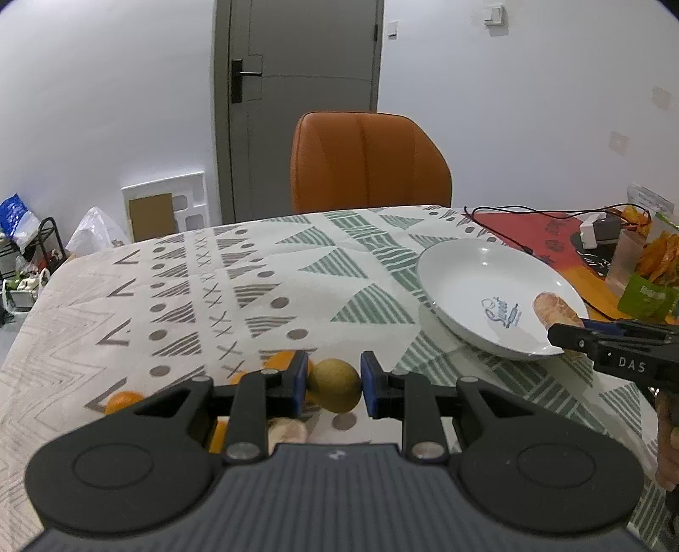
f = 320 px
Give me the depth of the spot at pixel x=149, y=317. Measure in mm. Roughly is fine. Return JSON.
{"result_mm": 284}

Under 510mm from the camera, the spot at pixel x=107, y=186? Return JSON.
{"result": false}

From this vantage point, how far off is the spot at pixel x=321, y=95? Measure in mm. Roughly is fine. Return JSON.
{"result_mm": 1470}

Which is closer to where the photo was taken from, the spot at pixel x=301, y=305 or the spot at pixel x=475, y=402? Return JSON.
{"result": "spot at pixel x=475, y=402"}

